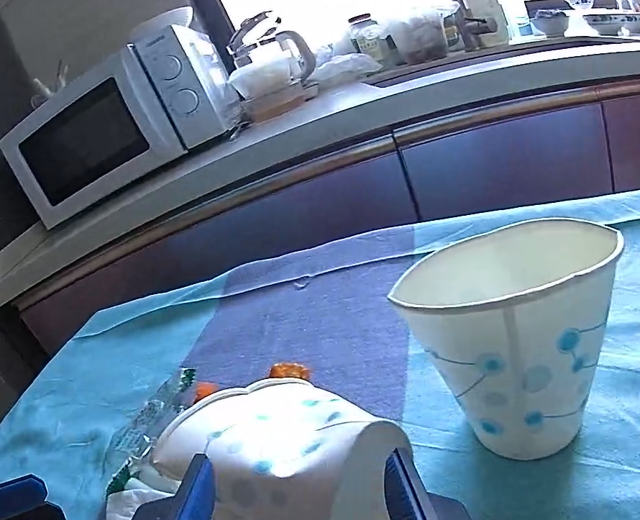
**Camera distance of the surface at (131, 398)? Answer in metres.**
Approx. 0.294 m.

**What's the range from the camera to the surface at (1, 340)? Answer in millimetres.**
Approx. 675 mm.

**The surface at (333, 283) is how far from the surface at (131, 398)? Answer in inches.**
Approx. 6.8 in.

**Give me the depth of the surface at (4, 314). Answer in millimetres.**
Approx. 704 mm.

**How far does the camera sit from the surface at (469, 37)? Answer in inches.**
Approx. 37.4 in.

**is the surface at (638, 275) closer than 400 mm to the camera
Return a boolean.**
True

